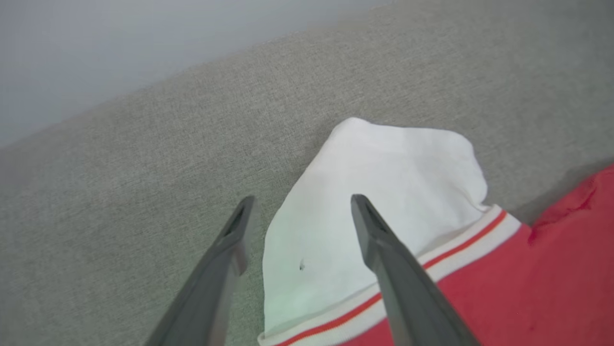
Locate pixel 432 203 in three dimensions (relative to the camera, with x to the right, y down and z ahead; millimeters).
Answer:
(92, 27, 165)

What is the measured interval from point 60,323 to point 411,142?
27.3cm

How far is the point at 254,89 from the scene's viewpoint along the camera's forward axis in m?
0.200

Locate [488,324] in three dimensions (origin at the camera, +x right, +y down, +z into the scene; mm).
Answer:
(122, 105, 146)

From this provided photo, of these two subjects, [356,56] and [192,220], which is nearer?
[192,220]

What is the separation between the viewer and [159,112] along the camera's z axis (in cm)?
19.3

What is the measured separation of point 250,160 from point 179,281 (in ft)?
0.306

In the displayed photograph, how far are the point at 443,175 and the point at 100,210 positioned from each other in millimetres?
250

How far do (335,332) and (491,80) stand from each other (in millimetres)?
250

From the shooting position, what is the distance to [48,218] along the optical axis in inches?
6.44

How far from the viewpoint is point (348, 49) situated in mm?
210

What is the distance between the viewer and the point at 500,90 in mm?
208

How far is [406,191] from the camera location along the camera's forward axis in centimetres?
16.8

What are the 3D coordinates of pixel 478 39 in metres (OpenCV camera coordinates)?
(0.179, -0.127, 0.230)

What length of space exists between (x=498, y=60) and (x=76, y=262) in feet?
1.285

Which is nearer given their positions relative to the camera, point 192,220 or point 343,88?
point 192,220

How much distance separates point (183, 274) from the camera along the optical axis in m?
0.152

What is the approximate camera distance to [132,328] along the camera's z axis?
142 millimetres

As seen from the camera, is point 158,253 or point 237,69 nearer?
point 158,253

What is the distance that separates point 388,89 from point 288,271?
167mm

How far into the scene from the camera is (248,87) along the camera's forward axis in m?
0.201
